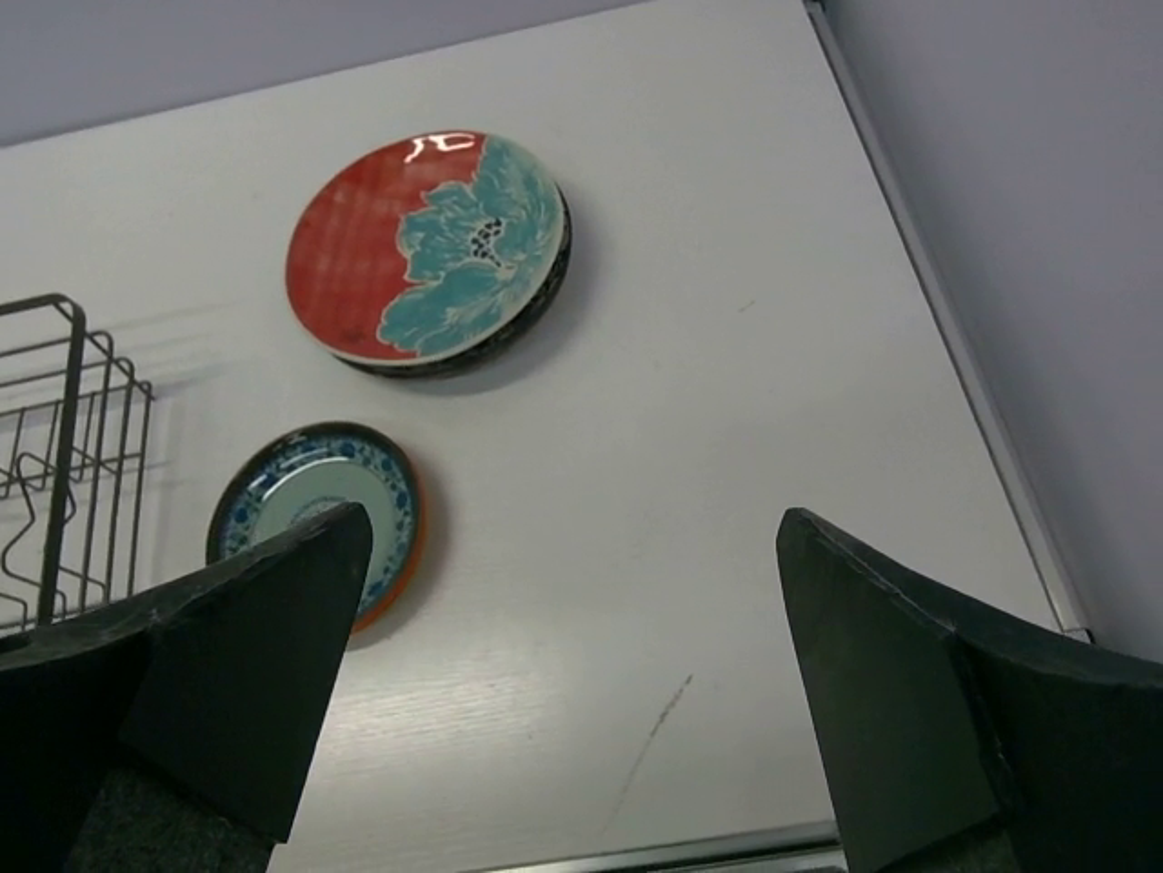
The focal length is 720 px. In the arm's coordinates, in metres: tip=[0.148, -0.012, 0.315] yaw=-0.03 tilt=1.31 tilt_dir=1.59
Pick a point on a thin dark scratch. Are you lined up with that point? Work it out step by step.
Thin dark scratch: at (651, 737)
Spot straight below the gripper: (672, 677)
Gap right in the picture ≈ -0.013 m
Gap up in the picture ≈ -0.033 m
Picture right, in the arm's axes = (cos(yaw), sin(yaw)) = (cos(-0.03), sin(-0.03)) = (1.000, -0.030)
Picture up, in the arm's axes = (-sin(yaw), cos(yaw)) = (0.030, 1.000)
Move = gap right × picture right + gap up × picture up = -0.013 × (1.000, -0.030) + (-0.033) × (0.030, 1.000) = (-0.014, -0.033) m
Target = tip + move = (0.148, -0.012) + (-0.014, -0.033) = (0.134, -0.045) m
Distance to move = √((-0.014)² + (-0.033)²) = 0.036 m
Lined up (within 0.02 m)? 0.036 ≥ 0.02, so no
